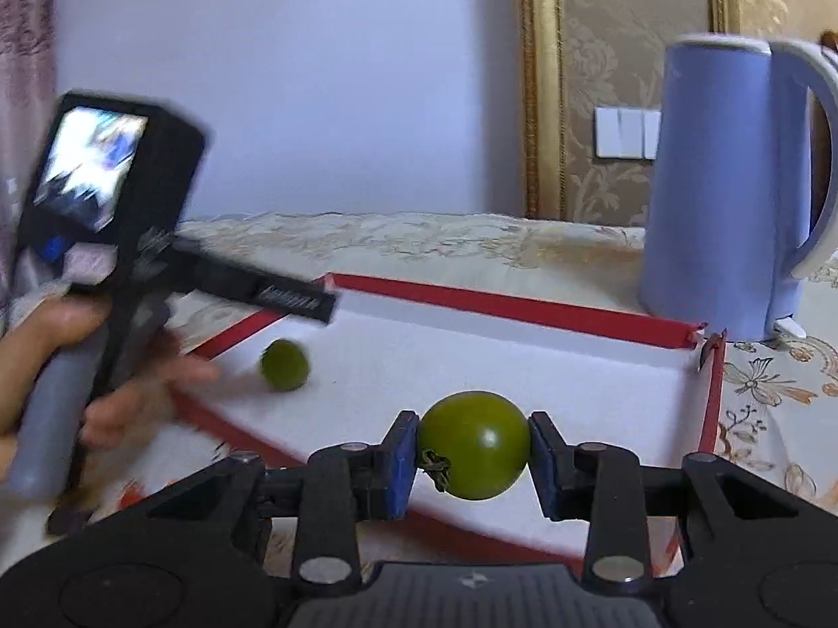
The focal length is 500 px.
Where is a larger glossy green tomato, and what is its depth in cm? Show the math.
Position in the image: (475, 444)
Edges: (473, 391), (473, 501)
Apparent span = 501 − 391 = 110 px
Actual span ≈ 2.9 cm
Distance = focal length × actual span / apparent span = 500 × 2.9 / 110 = 13.2 cm
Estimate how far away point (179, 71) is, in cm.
91.2
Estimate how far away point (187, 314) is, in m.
0.445
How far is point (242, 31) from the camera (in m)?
0.877
